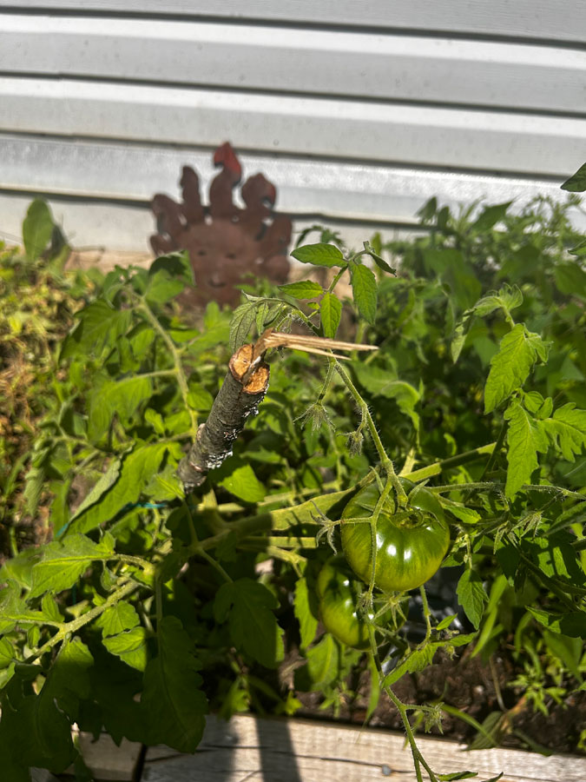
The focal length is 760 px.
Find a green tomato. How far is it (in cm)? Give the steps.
Position in the image: (396, 538)
Opposite edges: (342, 536), (449, 540)
Span in the image = √((449 - 342)² + (540 - 536)²) = 107 px
True span ≈ 6.7 cm
Distance from the camera = focal length × true span / span in the image = 760 × 6.7 / 107 = 47.6 cm
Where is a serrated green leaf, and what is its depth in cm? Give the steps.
Position in the image: (174, 691)
Opposite edges: (170, 616), (177, 750)
Span in the image = √((177 - 170)² + (750 - 616)²) = 134 px
True span ≈ 9.2 cm
Distance from the camera = focal length × true span / span in the image = 760 × 9.2 / 134 = 52.2 cm
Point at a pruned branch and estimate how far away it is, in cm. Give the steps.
Position in the image: (243, 400)
Opposite edges: (177, 473), (300, 337)
Span in the image = √((300 - 177)² + (473 - 337)²) = 183 px
True span ≈ 11.4 cm
Distance from the camera = focal length × true span / span in the image = 760 × 11.4 / 183 = 47.3 cm
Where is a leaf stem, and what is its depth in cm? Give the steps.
Position in the image: (84, 619)
Opposite edges: (24, 661), (137, 582)
Span in the image = √((137 - 24)² + (661 - 582)²) = 138 px
True span ≈ 9.8 cm
Distance from the camera = focal length × true span / span in the image = 760 × 9.8 / 138 = 54.0 cm
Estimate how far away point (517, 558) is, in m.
0.508
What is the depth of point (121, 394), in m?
0.650
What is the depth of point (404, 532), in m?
0.469
